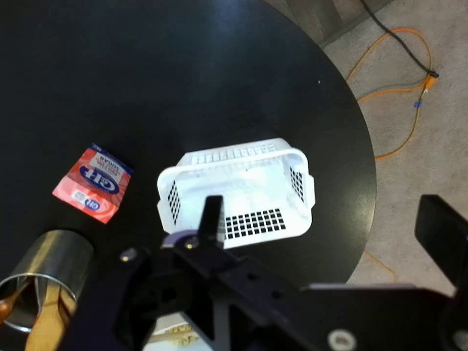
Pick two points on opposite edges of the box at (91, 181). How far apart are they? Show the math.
Physical size ≈ 9.6 cm
Opposite edges: (72, 168), (121, 201)
Size in the image = √((121 − 72)² + (201 − 168)²) = 59 px
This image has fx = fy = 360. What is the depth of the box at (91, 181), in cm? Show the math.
Distance from the camera = focal length × physical size ÷ size in the image = 360 × 9.6 ÷ 59 = 58.6 cm
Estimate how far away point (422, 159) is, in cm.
166.8
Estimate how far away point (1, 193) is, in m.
0.73
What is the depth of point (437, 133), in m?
1.62
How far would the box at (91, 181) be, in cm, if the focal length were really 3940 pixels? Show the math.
Distance from the camera = focal length × physical size ÷ size in the image = 3940 × 9.6 ÷ 59 = 641.1 cm
